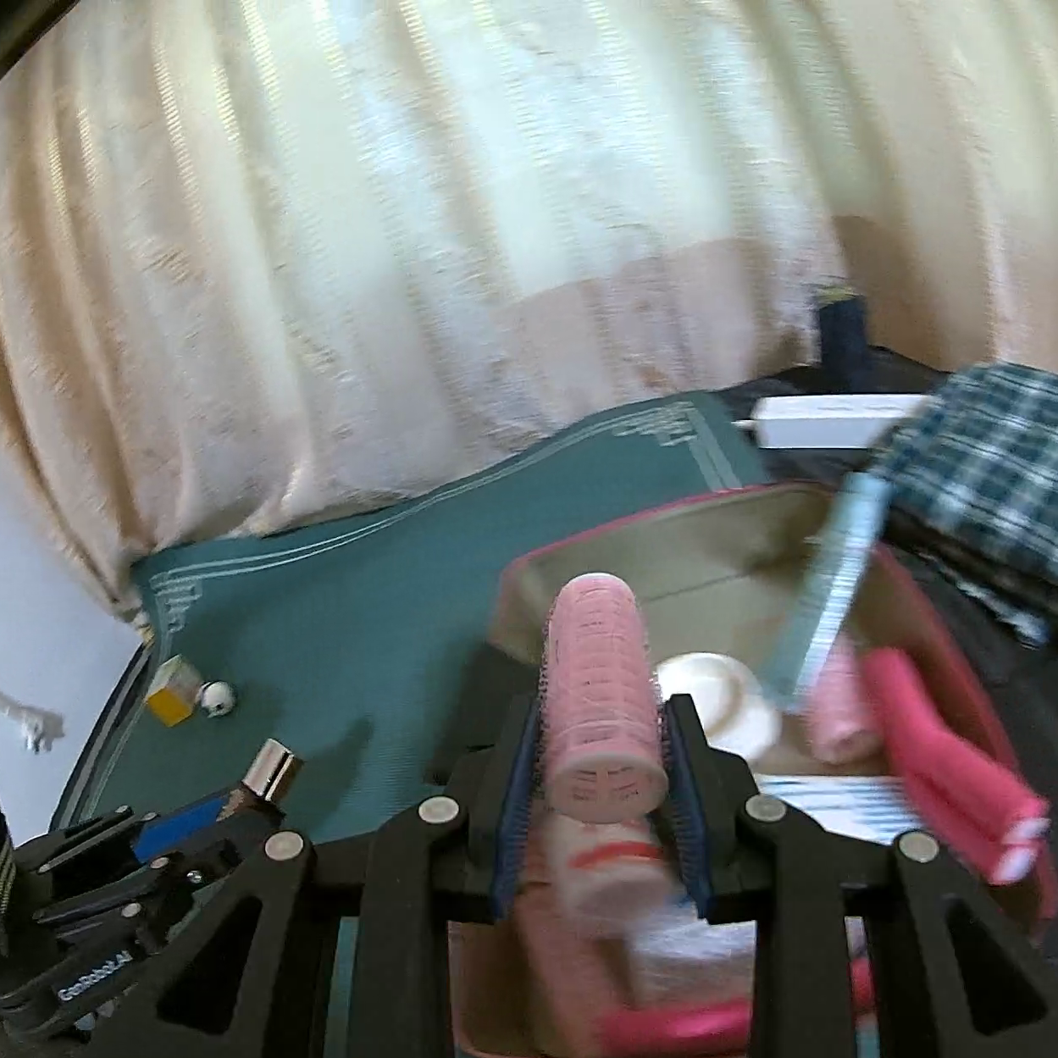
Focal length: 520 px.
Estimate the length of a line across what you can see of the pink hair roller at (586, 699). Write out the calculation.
Real span ≈ 2.6 cm
Opposite edges: (543, 705), (655, 691)
Span in the image = sqrt((655 - 543)^2 + (705 - 691)^2) = 113 px
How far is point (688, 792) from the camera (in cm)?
8.4
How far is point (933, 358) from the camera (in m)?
0.421
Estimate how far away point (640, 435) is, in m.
0.463
